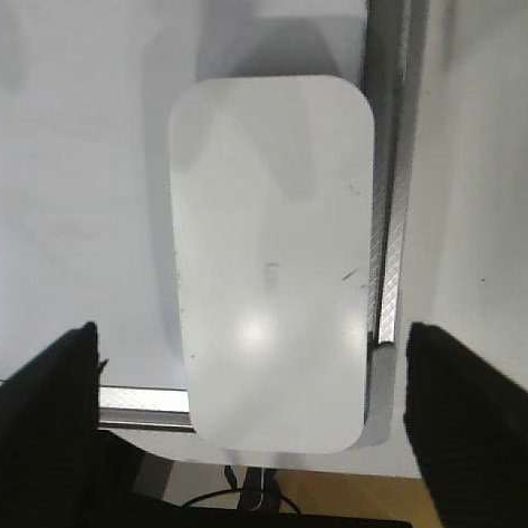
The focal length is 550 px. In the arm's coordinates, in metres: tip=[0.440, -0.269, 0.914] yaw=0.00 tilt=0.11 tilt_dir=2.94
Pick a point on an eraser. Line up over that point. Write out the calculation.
Eraser: at (272, 264)
Going straight down, the gripper lands at: (265, 257)
Gap right in the picture: about 0.002 m
Gap up in the picture: about -0.002 m
Picture right, in the arm's axes = (cos(yaw), sin(yaw)) = (cos(0.00), sin(0.00)) = (1.000, 0.000)
Picture up, in the arm's axes = (-sin(yaw), cos(yaw)) = (0.000, 1.000)
Move = gap right * picture right + gap up * picture up = 0.002 * (1.000, 0.000) + (-0.002) * (0.000, 1.000) = (0.002, -0.002) m
Goal = tip + move = (0.440, -0.269) + (0.002, -0.002) = (0.442, -0.271) m
Distance to move = sqrt(0.002^2 + (-0.002)^2) = 0.003 m
Lined up to begin with (within 0.02 m)? 0.003 < 0.02, so yes
